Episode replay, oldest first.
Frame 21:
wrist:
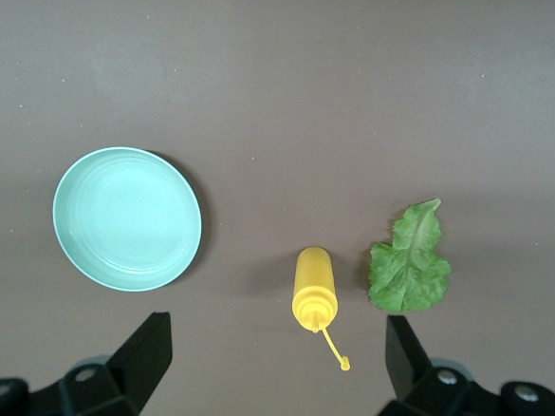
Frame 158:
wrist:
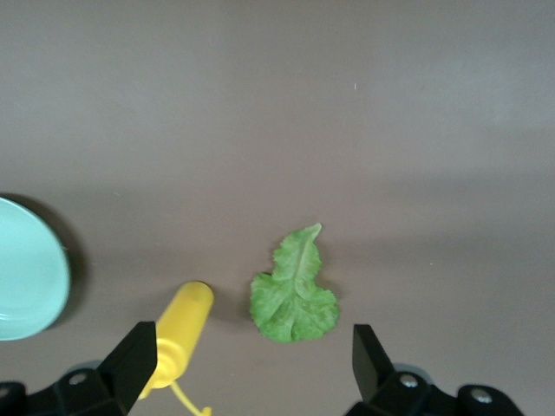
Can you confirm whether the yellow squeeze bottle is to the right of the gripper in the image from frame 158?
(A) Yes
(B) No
B
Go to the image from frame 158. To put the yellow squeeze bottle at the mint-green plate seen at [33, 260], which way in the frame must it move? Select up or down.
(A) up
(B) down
A
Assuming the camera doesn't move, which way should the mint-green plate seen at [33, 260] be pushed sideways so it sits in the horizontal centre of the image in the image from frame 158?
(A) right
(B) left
A
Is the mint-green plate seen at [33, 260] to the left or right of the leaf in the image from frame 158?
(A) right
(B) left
B
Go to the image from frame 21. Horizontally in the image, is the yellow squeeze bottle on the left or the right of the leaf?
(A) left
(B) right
A
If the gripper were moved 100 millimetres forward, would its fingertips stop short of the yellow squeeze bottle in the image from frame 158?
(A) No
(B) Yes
B
